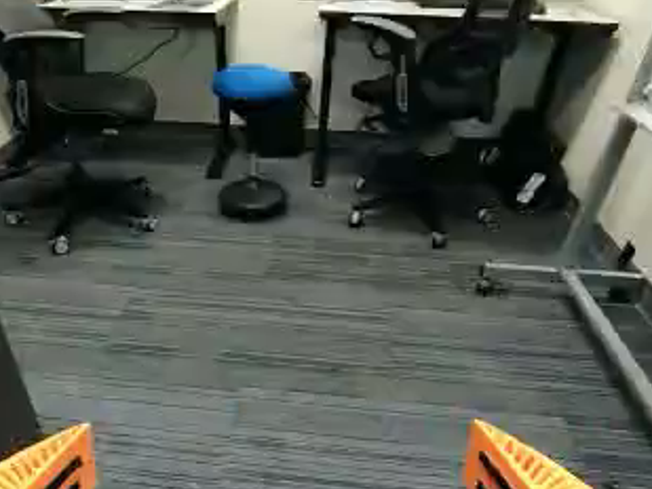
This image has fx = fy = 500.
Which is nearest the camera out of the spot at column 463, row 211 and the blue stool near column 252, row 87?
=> The blue stool near column 252, row 87.
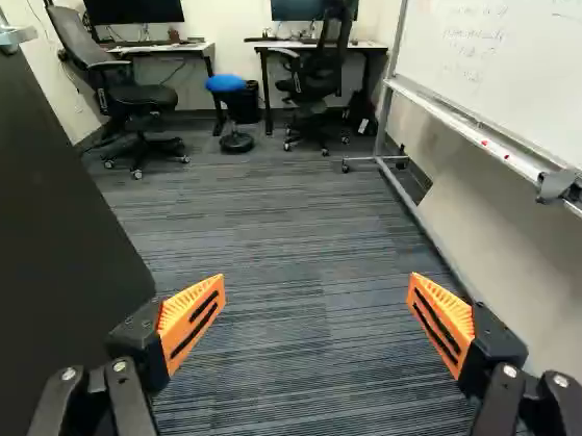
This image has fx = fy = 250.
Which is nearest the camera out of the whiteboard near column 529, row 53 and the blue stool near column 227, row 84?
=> The whiteboard.
